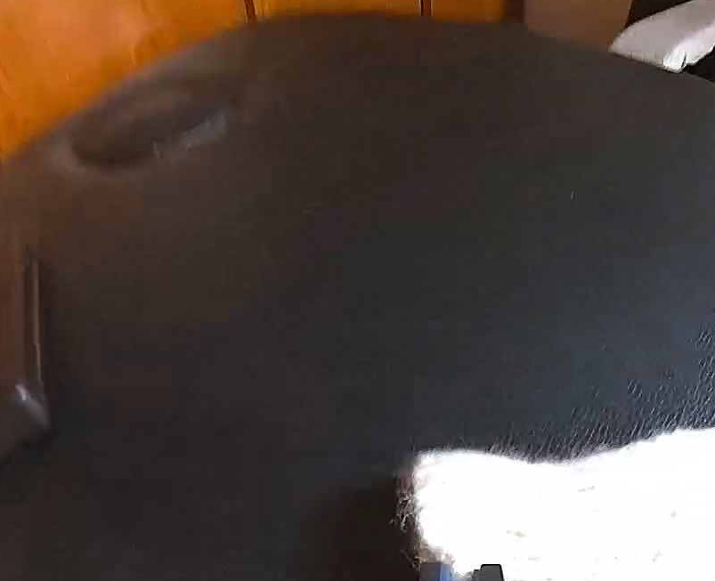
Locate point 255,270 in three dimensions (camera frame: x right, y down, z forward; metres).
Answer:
(-0.044, -0.010, 0.236)

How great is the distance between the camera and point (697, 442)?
140 millimetres

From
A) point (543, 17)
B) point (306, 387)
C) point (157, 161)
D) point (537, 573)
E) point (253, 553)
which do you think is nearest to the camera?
point (537, 573)

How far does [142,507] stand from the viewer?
0.160 m

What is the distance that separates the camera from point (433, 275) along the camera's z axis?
0.215 m

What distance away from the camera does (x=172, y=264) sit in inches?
9.96

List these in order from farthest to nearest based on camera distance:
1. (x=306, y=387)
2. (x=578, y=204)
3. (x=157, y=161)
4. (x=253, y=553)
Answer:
(x=157, y=161)
(x=578, y=204)
(x=306, y=387)
(x=253, y=553)

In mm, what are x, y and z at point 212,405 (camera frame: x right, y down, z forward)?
(-52, 38, 186)

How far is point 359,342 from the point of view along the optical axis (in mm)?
195

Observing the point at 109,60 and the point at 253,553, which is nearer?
the point at 253,553

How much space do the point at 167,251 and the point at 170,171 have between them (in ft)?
0.303

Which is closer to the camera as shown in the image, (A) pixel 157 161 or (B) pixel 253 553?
(B) pixel 253 553

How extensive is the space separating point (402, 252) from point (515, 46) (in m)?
0.289

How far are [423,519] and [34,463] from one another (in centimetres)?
15.5

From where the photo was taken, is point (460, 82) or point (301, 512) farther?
point (460, 82)

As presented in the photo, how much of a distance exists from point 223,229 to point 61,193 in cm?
18.1

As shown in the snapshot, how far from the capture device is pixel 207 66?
0.505 meters

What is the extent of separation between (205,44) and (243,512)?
58.3 cm

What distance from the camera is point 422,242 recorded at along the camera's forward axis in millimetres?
232

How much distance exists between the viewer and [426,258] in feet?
0.733

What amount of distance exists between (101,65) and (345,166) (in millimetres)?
462

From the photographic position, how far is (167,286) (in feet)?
0.792

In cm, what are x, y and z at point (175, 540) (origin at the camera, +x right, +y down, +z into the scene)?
(-5.9, 7.2, 15.0)
